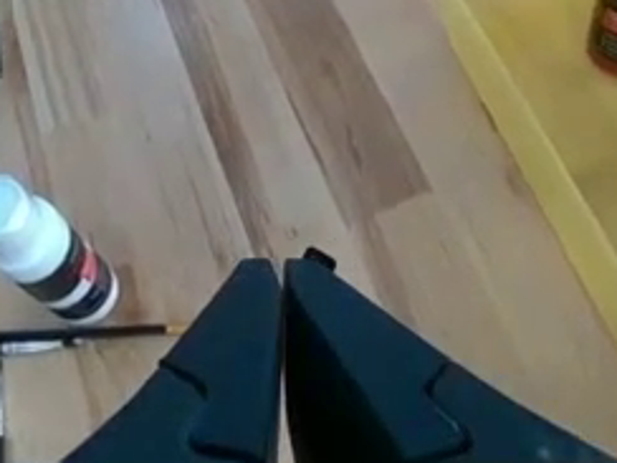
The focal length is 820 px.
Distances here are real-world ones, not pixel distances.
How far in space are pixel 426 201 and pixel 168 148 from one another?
133mm

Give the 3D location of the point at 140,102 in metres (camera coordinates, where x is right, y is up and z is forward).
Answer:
(-0.091, 0.070, 0.432)

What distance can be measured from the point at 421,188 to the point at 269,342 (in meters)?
0.316

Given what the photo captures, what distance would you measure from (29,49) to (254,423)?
1.459 feet

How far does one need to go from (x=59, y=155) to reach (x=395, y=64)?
0.183 m

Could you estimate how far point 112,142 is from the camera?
16.69 inches

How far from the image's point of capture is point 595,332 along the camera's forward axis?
352mm

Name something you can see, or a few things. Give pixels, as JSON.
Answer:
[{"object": "translucent yellow tray", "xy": [537, 173]}]

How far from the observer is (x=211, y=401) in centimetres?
6.7

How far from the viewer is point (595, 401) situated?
342 mm

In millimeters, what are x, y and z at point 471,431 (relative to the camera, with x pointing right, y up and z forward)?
(12, -15, 65)

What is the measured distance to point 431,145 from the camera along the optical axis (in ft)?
1.302

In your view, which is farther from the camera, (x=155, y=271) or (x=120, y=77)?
(x=120, y=77)

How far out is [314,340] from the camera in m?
0.084

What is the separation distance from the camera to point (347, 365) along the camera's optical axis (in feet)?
0.247

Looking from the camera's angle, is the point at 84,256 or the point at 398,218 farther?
the point at 398,218

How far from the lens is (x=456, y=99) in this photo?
404 mm

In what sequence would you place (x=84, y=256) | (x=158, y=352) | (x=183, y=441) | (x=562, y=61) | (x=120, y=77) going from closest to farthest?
(x=183, y=441), (x=84, y=256), (x=158, y=352), (x=562, y=61), (x=120, y=77)
